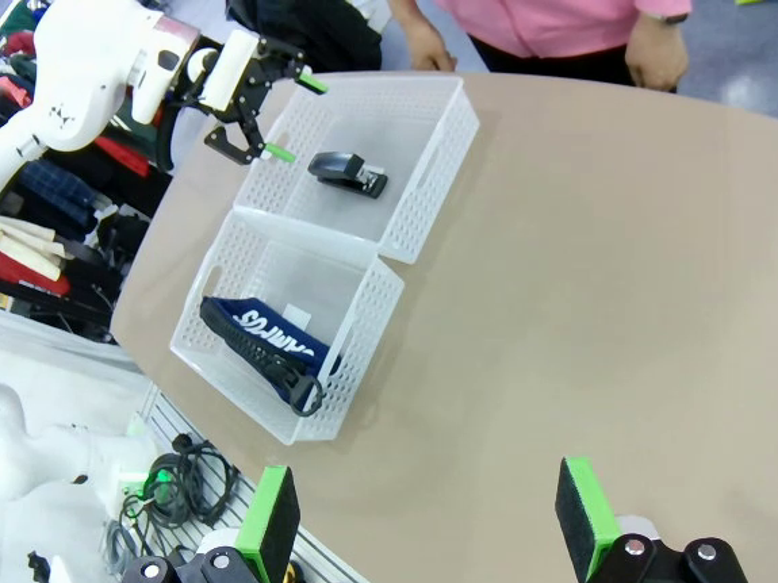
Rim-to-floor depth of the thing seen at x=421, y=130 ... 2.9 inches
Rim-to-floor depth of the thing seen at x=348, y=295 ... 2.8 inches
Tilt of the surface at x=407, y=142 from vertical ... 89°
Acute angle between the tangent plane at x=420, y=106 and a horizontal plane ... 82°
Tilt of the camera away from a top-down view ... 39°
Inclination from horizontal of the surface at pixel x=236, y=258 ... 84°
